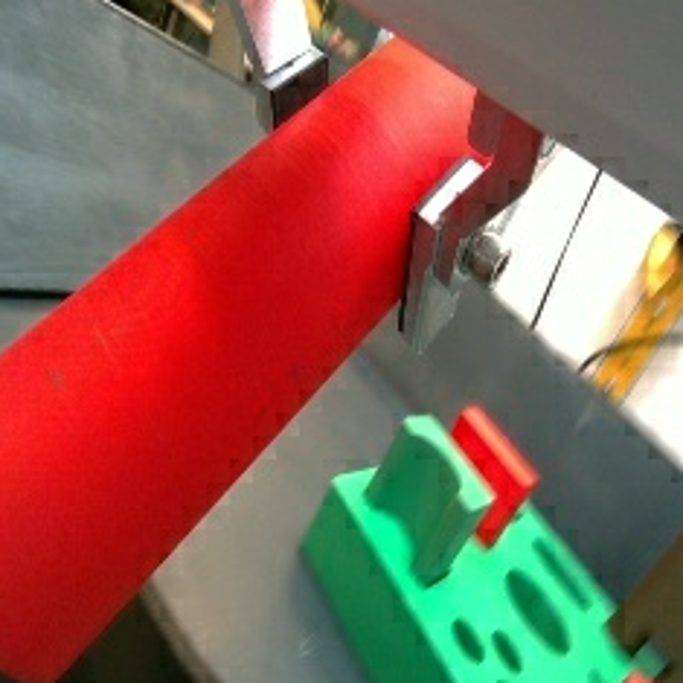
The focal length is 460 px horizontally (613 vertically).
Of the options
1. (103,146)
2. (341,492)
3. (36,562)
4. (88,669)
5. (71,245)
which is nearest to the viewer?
(36,562)

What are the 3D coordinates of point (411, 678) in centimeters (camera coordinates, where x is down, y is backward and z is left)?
(14.2, -25.3, -3.9)

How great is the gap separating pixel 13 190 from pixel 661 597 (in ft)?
1.720

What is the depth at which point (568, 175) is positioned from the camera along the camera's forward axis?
59.5 cm

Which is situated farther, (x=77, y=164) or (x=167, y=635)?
(x=77, y=164)

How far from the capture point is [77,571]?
88mm

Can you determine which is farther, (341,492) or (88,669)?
(341,492)

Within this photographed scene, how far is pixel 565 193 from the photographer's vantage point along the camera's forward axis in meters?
0.592

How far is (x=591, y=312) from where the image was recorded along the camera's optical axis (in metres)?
0.557

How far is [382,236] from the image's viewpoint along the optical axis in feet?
0.375

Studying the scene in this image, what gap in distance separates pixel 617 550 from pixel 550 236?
295 millimetres

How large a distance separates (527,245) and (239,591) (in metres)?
0.506

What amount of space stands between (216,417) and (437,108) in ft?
0.273

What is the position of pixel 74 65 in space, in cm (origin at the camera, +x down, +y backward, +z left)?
(-17.4, -37.6, 22.5)

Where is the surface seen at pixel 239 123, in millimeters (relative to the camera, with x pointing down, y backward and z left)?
(-195, -538, 121)

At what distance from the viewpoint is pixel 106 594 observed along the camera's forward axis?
93 millimetres

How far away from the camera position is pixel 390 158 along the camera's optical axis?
0.378ft

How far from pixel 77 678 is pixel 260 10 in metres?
0.205

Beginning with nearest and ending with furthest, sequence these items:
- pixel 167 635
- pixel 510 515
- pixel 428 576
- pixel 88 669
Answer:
pixel 167 635 → pixel 88 669 → pixel 428 576 → pixel 510 515

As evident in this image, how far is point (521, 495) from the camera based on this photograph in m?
0.327

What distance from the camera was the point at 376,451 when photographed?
18.05 inches

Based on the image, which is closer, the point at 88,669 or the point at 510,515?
the point at 88,669

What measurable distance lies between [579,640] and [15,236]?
46.4 centimetres
